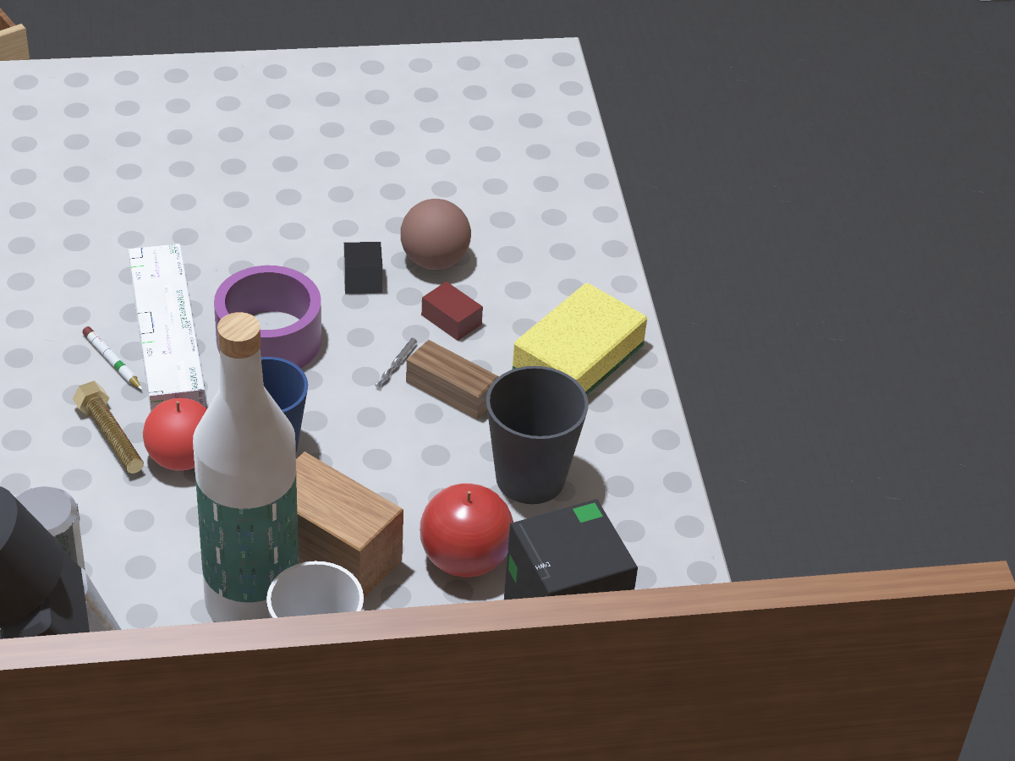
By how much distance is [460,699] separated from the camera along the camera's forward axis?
3.784ft

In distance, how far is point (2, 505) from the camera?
135.2cm

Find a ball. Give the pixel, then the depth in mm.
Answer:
[436, 234], 1964 mm

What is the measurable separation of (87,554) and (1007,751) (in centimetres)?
135.1

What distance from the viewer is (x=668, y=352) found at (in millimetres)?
3110

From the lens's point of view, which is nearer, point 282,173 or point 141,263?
point 141,263

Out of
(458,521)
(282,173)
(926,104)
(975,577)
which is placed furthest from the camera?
(926,104)

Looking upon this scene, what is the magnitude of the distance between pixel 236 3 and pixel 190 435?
79.93 inches

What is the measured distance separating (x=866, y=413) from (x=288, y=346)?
4.472 ft

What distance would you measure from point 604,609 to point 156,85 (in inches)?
47.84

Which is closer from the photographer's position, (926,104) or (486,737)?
(486,737)

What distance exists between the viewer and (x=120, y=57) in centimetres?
222.1

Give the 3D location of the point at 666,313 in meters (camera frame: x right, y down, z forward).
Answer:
(0.238, -0.100, 3.169)

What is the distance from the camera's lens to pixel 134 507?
70.07 inches

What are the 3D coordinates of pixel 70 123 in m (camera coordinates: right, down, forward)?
(-0.439, -0.258, 2.138)

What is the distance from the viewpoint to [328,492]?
1715mm

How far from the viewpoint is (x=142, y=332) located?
1.874m

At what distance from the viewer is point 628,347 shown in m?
1.925
